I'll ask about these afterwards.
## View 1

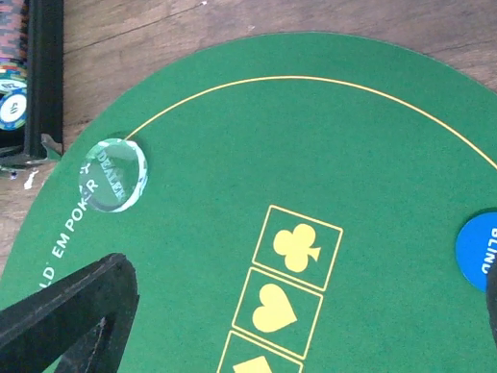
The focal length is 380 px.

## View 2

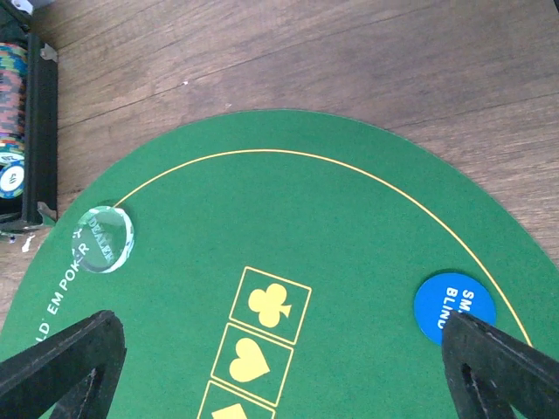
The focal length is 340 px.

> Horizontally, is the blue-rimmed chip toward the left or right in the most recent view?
left
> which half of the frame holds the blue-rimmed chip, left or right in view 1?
left
